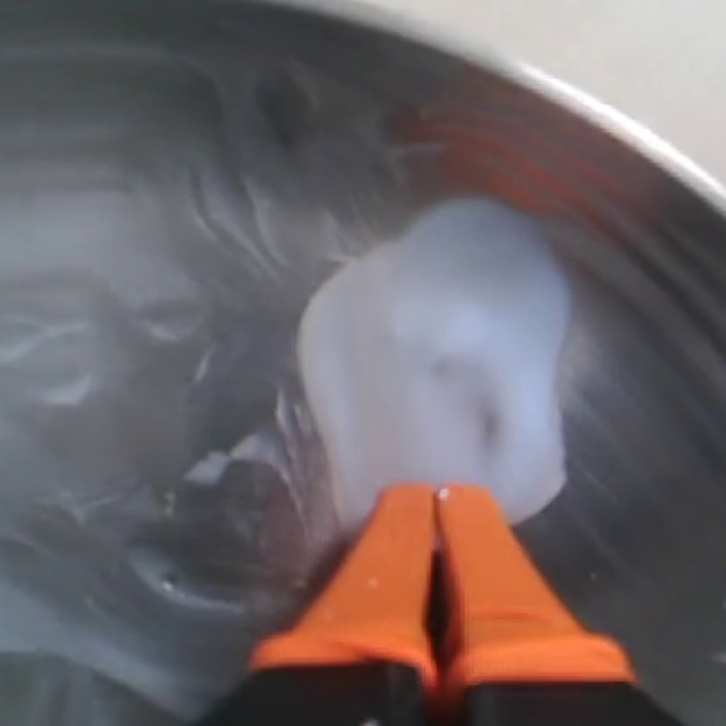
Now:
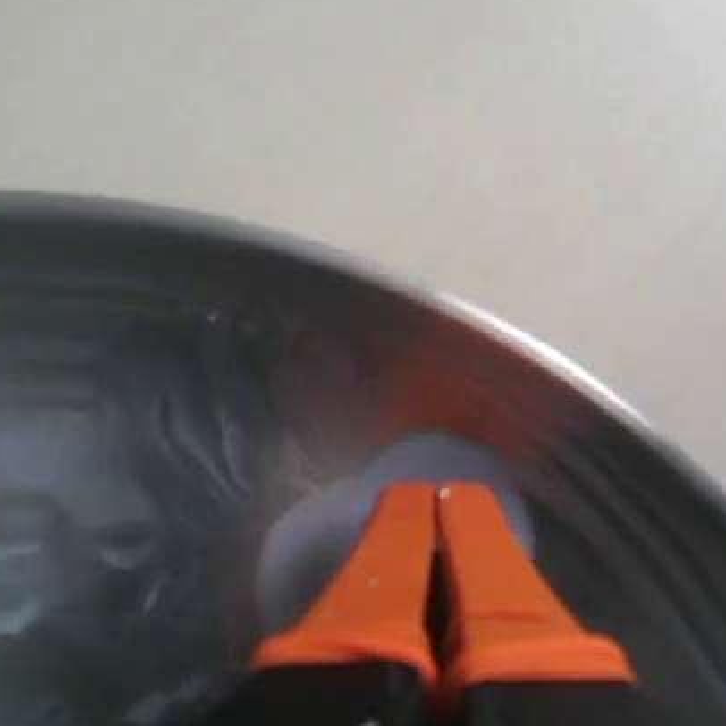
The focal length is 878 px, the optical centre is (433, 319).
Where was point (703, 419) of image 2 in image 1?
out of view
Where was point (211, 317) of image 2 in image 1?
[233, 82]
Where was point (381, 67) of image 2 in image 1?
out of view
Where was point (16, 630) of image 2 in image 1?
[75, 401]
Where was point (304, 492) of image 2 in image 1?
[341, 262]
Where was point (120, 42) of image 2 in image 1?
out of view
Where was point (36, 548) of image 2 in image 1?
[87, 325]
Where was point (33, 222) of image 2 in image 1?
out of view
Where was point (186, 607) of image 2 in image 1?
[237, 376]
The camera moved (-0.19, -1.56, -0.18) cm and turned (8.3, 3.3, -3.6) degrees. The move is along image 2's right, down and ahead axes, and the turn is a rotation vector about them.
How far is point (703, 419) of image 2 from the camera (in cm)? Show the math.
Same point in image 1: out of view, so can't triangulate
Depth ≈ 14.5 cm
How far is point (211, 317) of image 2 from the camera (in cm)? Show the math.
Same point in image 1: (233, 82)
Lens distortion: small
Without the rotation = (233, 82) rotated by (-8.3, -3.3, 3.6) degrees = (197, 198)
Parallax in y = 198 − 317 = -119 px
Pixels from centre = 198 − 319 = -121 px
Depth = (focal length × move down − pixels from centre × move ahead) / parallax = (878 × (-1.56) − (-121) × (-0.18)) / (-119) = (-1369.68 − 21.78) / (-119) = -1391.46 / (-119) = 11.7 cm
